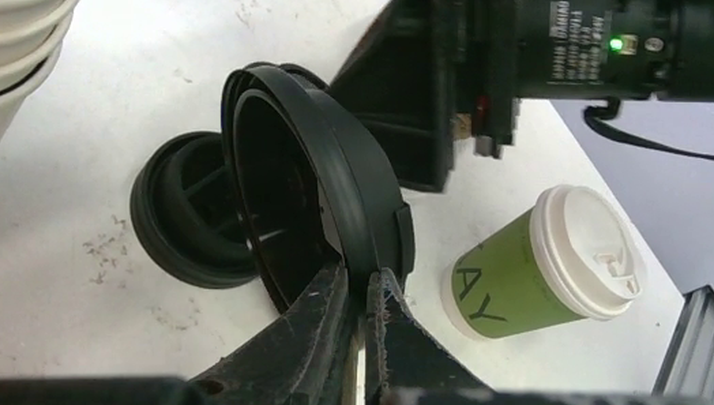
Q: I'd like to know the distance between point (100, 165) and point (681, 242). Answer in mm. Digits only.
A: 649
Q: Depth of point (100, 165) from the viewer in mm? Digits only.
A: 320
Q: is the camera less than 550 mm away from point (165, 240)
(yes/no)
A: Yes.
Q: distance from camera to point (536, 239) in mm? Digits only.
A: 350
Q: Can you measure point (536, 239) to point (528, 259) in mm? Digits only.
A: 15
Q: Is point (282, 77) located more distant from the camera compared to point (681, 242)? (yes/no)
A: No.
Q: In terms of distance from the camera, does point (404, 381) exceed point (528, 259)? (yes/no)
A: No.
Q: what's the real distance point (282, 77) to point (404, 381)
Answer in mm. Digits only.
A: 100
